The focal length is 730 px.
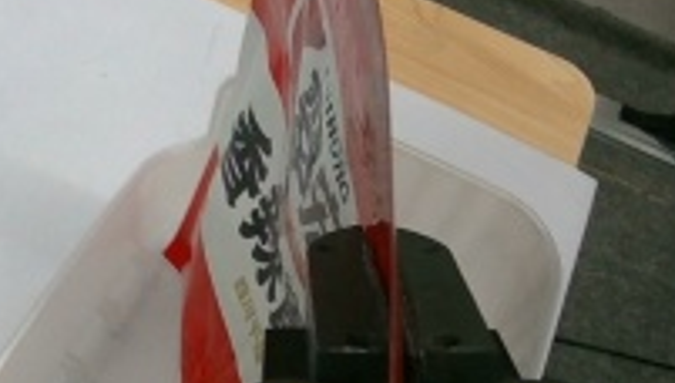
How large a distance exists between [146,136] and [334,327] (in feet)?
0.869

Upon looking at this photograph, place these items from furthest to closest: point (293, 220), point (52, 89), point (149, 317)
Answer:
point (52, 89)
point (149, 317)
point (293, 220)

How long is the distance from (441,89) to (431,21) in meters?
0.050

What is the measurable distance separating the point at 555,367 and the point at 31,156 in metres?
0.870

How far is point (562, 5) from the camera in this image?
139.3 cm

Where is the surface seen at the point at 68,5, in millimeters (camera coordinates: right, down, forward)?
(-134, -92, 364)

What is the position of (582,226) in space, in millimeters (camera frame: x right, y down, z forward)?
(116, 17, 351)

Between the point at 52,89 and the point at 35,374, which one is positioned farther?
the point at 52,89

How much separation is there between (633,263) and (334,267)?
44.67 inches

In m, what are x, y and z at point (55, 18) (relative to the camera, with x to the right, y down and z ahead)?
(-0.139, -0.084, 0.358)

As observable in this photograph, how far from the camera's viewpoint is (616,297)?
109.5 centimetres

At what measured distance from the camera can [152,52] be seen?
0.358 meters

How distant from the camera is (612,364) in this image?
3.399 ft

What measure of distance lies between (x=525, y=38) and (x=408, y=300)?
131.2 cm

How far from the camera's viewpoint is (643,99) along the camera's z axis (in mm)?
1301

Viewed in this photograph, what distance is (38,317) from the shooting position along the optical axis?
0.732 feet

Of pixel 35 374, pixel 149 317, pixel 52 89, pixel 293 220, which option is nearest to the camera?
pixel 293 220

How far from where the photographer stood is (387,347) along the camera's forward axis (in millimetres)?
80

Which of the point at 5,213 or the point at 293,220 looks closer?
the point at 293,220

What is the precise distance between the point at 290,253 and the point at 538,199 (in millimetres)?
244

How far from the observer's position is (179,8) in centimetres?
37.6

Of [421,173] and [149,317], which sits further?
[149,317]

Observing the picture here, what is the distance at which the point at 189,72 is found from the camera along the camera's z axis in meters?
0.355
